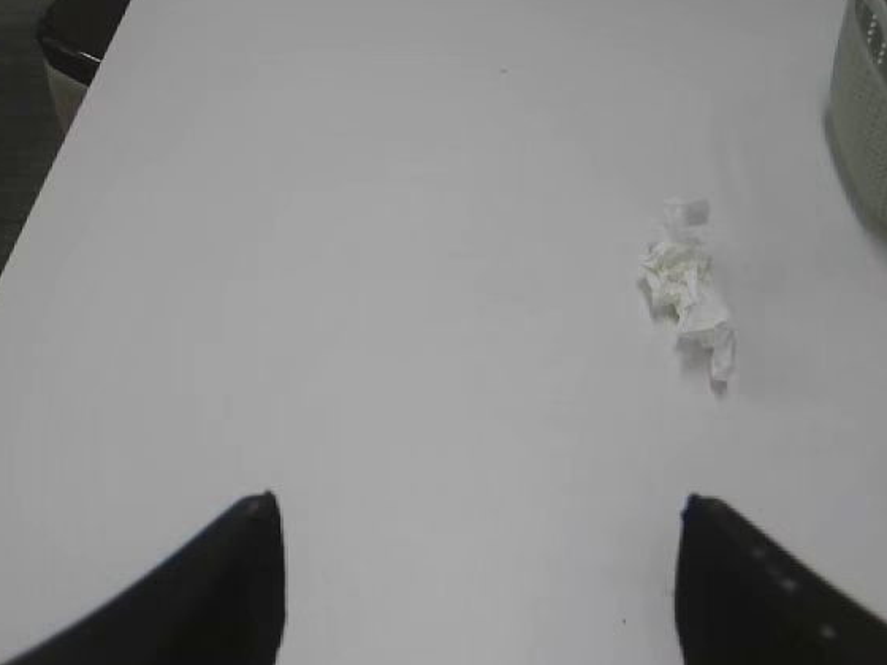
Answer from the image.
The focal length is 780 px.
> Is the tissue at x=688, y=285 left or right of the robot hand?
right
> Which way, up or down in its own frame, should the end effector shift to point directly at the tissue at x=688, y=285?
down
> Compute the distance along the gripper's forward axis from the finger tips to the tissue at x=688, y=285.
about 0.273m
